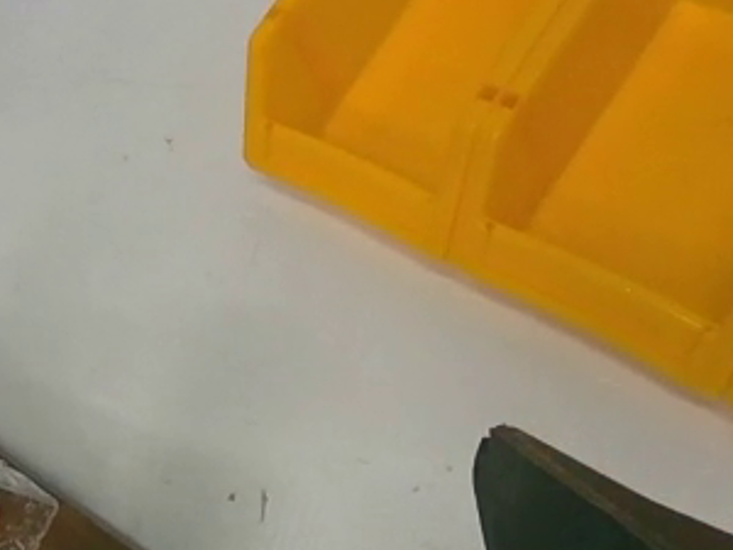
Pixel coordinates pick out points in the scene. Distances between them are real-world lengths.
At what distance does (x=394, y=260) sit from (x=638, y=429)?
133 millimetres

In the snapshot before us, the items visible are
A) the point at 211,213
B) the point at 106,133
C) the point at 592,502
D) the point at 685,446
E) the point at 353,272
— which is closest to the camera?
the point at 592,502

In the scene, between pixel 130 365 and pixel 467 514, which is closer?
pixel 467 514

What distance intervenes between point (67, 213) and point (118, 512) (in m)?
0.180

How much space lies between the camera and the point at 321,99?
1.593 feet

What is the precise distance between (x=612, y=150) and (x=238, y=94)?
0.200 metres

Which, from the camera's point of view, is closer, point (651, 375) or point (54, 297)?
point (651, 375)

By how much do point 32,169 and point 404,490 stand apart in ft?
0.980

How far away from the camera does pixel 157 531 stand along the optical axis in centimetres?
43.9

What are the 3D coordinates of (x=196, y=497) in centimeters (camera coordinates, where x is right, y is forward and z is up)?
(-8.0, 44.0, -10.5)

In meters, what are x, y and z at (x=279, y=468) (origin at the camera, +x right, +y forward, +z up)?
(-0.040, 0.435, -0.089)

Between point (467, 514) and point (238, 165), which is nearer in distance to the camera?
point (467, 514)

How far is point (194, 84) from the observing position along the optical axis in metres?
0.541

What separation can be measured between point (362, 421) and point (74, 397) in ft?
0.516

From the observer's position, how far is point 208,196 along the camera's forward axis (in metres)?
0.507

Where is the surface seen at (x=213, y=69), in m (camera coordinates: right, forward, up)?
(-0.088, 0.541, 0.116)

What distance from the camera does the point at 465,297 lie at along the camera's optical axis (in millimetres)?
445

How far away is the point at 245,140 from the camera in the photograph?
1.529ft

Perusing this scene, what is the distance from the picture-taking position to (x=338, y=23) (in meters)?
0.471

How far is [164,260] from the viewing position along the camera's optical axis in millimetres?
499

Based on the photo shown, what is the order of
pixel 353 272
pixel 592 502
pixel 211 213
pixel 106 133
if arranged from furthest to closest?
pixel 106 133 > pixel 211 213 > pixel 353 272 > pixel 592 502

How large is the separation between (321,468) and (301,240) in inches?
4.59

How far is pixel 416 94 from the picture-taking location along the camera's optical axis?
1.610 feet
